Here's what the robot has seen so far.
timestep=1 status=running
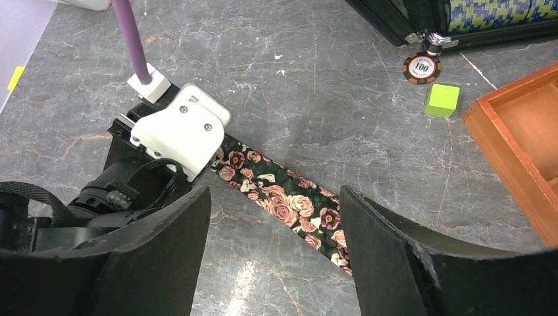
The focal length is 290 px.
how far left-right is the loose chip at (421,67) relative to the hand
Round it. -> 16 centimeters right to line up with the loose chip at (421,67).
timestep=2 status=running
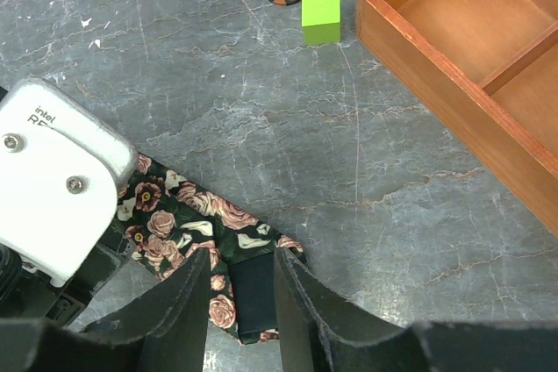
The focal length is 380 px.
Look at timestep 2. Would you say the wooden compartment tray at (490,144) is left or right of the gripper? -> The wooden compartment tray at (490,144)? right.
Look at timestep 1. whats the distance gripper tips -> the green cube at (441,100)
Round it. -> About 23 centimeters from the green cube at (441,100).
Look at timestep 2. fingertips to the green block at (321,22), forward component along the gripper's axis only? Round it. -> 17 centimeters or so.
